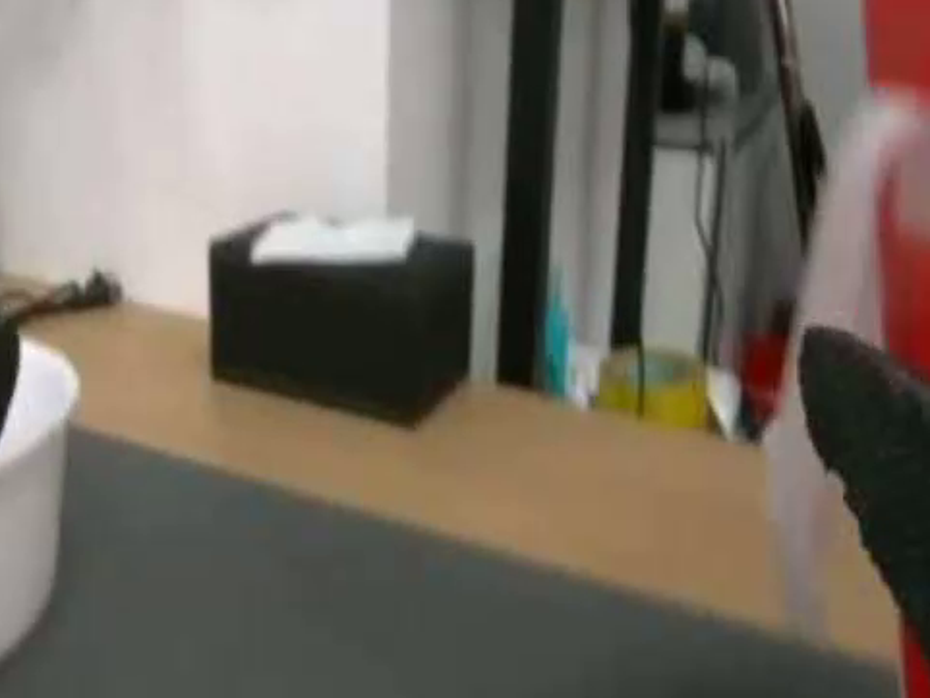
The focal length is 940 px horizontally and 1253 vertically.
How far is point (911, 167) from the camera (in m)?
0.208
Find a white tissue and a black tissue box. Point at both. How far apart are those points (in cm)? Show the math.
White tissue: at (290, 240), depth ≈ 78.8 cm
Black tissue box: at (368, 337), depth ≈ 75.0 cm
Gap across the image ≈ 8.8 cm
Depth gap = 78.8 - 75.0 = 3.8 cm
Straight-line distance = sqrt(gap across the image^2 + depth gap^2) = sqrt(8.8^2 + 3.8^2) = 9.6 cm
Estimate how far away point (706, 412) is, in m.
1.079
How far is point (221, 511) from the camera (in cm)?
64.1
